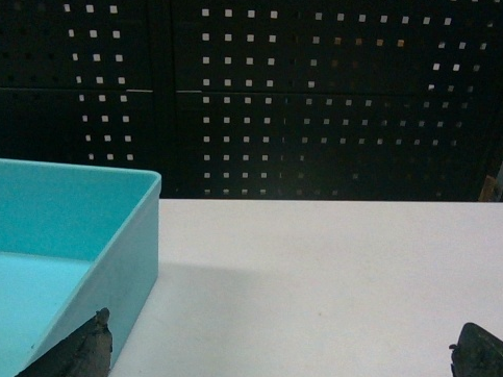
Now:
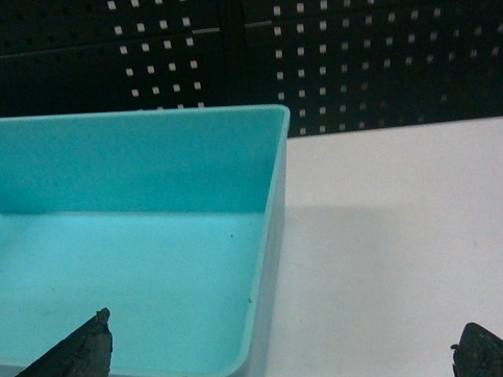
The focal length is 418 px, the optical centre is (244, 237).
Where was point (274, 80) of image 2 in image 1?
[201, 143]
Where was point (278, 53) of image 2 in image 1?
[206, 119]
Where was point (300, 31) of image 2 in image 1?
[227, 103]
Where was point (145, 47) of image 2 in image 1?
[81, 98]
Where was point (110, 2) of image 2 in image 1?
[50, 54]
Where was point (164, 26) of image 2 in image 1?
[100, 81]
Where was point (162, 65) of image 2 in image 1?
[96, 116]
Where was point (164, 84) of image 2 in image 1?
[96, 134]
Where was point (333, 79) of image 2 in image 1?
[256, 148]
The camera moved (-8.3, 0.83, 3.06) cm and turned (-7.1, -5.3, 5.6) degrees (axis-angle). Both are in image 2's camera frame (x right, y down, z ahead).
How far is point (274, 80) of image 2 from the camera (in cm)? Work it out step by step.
Same point in image 1: (201, 143)
Lens distortion: small
Without the rotation = (201, 143) rotated by (7.1, 5.3, -5.6) degrees = (227, 91)
Parallax in x = 227 − 274 = -47 px
Pixels from centre = 227 − 244 = -17 px
Depth = (focal length × move right − pixels from centre × move ahead) / parallax = (418 × (-8.3) − (-17) × 3.06) / (-47) = (-3469.4 − (-52.02)) / (-47) = -3417.38 / (-47) = 72.7 cm
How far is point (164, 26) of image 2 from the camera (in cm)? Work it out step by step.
Same point in image 1: (100, 81)
Lens distortion: small
Without the rotation = (100, 81) rotated by (7.1, 5.3, -5.6) degrees = (118, 38)
Parallax in x = 118 − 164 = -46 px
Pixels from centre = 118 − 244 = -126 px
Depth = (focal length × move right − pixels from centre × move ahead) / parallax = (418 × (-8.3) − (-126) × 3.06) / (-46) = (-3469.4 − (-385.56)) / (-46) = -3083.84 / (-46) = 67.0 cm
